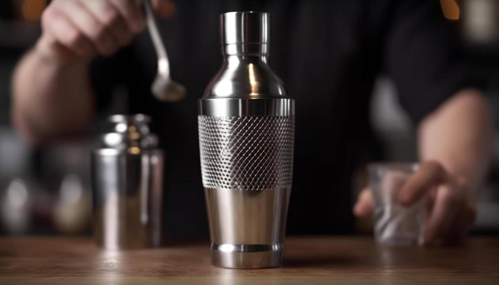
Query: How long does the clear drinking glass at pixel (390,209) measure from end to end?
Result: Around 97 mm
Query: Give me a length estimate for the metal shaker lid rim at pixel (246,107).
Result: Around 88 mm
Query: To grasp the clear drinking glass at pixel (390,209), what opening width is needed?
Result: Around 61 mm
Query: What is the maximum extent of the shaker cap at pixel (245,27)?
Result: Around 45 mm
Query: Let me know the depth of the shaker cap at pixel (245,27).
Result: Around 910 mm
